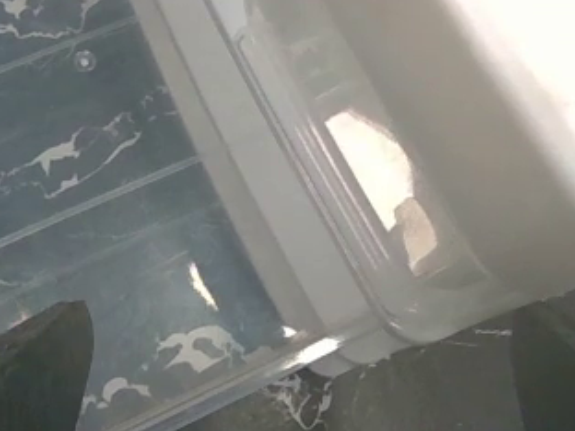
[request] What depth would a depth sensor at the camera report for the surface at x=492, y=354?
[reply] 30.5 centimetres.
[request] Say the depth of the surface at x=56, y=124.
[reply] 31.1 centimetres.
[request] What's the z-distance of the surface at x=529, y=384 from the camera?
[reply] 13.5 centimetres.
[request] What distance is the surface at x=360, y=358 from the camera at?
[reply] 30.0 centimetres.
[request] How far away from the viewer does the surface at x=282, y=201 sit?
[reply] 31.1 centimetres.
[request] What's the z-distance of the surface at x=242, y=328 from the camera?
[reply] 29.8 centimetres.
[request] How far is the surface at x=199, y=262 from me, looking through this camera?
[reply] 30.3 centimetres.
